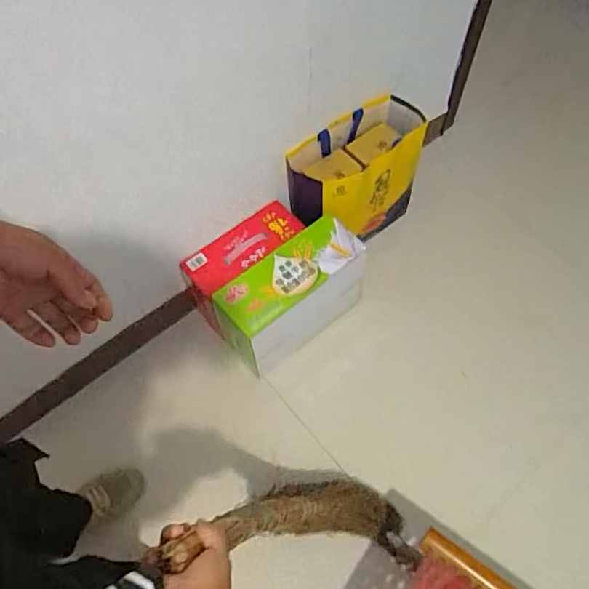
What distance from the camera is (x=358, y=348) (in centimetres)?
134.6

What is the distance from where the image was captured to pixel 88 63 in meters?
0.740

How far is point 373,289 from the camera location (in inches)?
55.98

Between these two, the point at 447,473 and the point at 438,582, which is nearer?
the point at 438,582

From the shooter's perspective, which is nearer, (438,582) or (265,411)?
(438,582)

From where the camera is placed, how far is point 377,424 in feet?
4.132

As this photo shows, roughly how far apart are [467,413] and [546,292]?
1.516 feet

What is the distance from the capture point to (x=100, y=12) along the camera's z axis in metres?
0.703

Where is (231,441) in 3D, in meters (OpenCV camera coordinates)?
(-0.142, 0.333, 1.187)

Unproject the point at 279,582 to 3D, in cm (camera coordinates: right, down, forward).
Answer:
(-3.0, 58.8, 107.1)

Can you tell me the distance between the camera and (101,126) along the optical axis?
0.813m

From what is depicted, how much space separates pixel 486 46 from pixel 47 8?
6.040ft

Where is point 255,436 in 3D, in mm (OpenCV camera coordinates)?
(-88, 322, 1190)

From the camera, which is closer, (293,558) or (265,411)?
(293,558)

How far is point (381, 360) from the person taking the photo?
134.6cm

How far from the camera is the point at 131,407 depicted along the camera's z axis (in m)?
1.227

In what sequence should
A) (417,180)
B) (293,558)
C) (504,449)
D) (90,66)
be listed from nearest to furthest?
(90,66), (293,558), (504,449), (417,180)

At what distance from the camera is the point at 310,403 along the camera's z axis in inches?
49.16

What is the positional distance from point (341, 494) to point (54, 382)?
2.222 feet

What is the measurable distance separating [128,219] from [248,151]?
30.4 centimetres

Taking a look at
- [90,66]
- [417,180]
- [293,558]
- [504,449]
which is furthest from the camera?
[417,180]

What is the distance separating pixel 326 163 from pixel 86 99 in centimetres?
58.3

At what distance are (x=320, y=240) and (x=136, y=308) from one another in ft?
1.391
